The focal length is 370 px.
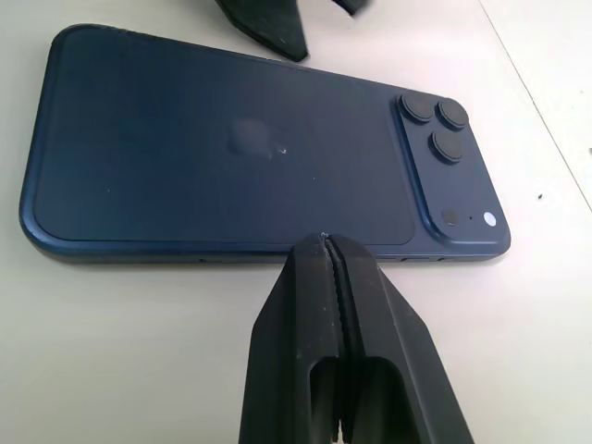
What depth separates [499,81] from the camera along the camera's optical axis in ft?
0.88

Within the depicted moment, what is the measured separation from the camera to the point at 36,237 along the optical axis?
10.9 centimetres

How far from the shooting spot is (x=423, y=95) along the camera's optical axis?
20.5cm

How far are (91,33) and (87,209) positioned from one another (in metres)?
0.07

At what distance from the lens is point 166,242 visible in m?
0.12

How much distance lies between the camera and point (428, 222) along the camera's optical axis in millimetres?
172

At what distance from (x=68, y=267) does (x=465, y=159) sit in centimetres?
19.2

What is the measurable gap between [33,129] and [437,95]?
7.80 inches

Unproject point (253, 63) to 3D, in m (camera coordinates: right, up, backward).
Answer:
(-0.017, 0.073, -0.169)

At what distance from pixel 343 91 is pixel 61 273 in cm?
14.8

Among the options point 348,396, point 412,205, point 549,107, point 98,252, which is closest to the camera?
point 348,396

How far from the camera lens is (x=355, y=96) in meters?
0.19

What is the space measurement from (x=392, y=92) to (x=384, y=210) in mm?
74

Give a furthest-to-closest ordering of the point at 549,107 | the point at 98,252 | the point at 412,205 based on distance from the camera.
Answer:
1. the point at 549,107
2. the point at 412,205
3. the point at 98,252

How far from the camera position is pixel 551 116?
270 millimetres

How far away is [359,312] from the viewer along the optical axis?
0.205 ft

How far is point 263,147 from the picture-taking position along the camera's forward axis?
0.15 metres

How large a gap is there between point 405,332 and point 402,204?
11.6cm

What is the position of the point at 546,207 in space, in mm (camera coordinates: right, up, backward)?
(160, 9, -226)

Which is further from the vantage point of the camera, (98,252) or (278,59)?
(278,59)

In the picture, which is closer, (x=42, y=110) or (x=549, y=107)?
(x=42, y=110)

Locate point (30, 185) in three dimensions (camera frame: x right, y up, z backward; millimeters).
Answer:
(-83, 11, -114)

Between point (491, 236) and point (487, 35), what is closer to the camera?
point (491, 236)
